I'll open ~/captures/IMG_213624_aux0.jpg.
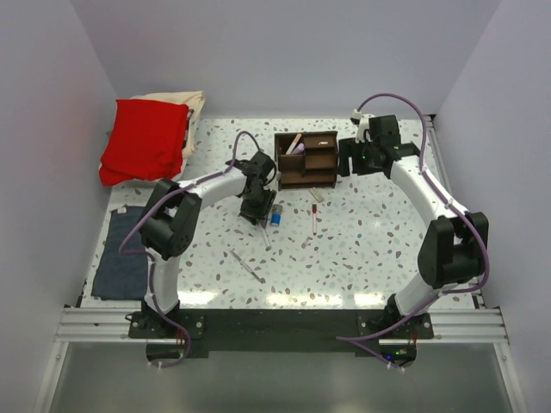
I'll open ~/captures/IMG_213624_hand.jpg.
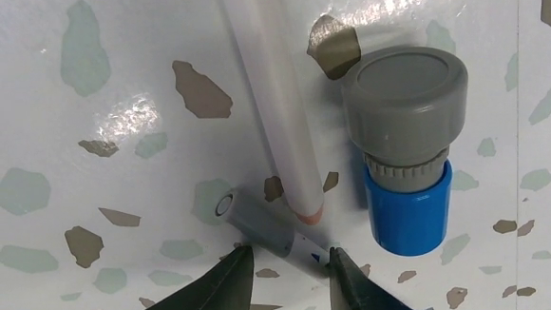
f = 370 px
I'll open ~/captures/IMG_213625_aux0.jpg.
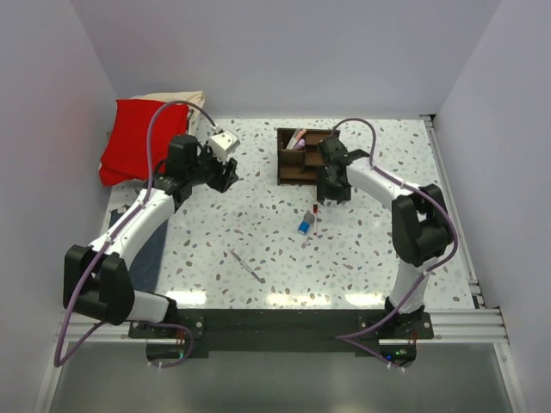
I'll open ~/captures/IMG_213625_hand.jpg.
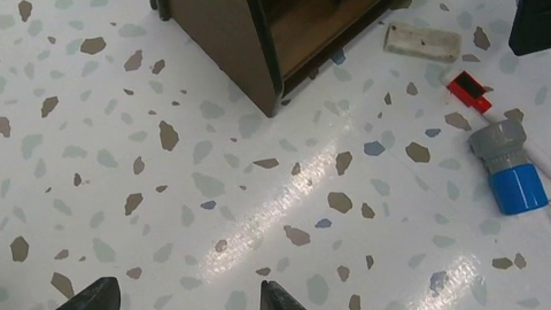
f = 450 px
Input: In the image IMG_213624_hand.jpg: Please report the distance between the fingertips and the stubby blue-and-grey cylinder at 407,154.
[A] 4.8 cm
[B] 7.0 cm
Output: B
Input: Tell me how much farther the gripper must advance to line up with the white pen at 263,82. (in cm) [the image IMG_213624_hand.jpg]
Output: 1.5 cm.
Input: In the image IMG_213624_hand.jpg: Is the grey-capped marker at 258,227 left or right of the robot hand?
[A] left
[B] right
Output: A
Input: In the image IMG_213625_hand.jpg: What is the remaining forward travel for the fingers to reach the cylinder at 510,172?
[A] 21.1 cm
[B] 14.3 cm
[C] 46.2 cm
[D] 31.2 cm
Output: B
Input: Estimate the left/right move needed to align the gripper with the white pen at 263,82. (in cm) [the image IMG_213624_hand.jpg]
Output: 0.5 cm to the left.
